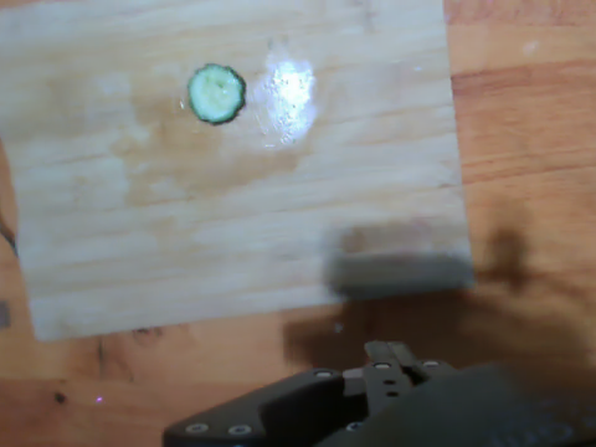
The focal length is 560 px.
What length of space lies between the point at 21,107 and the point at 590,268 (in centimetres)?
43.3

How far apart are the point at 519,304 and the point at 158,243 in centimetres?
27.4

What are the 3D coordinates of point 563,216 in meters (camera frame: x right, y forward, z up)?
(0.194, 0.415, 0.005)

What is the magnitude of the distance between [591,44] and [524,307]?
0.194 metres

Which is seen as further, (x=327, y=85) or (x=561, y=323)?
(x=561, y=323)

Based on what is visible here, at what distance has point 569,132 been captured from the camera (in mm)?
408

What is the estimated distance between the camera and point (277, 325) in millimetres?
435

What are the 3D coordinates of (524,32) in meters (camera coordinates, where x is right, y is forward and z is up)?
(0.160, 0.401, 0.135)

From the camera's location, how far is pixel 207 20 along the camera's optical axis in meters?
0.395

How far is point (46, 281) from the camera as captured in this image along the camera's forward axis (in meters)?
0.426

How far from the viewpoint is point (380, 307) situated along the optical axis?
429mm

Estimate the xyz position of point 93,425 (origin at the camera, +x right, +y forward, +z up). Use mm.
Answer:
(-165, 453, -163)

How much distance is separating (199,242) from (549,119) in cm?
26.9

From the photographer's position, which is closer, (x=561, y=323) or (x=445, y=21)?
(x=445, y=21)

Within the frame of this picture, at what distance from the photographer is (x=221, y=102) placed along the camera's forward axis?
1.271 ft

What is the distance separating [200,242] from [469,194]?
0.202m

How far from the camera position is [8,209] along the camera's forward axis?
1.421ft

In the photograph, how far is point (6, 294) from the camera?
0.443 m

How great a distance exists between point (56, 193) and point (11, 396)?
0.577 ft

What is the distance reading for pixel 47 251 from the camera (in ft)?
1.384
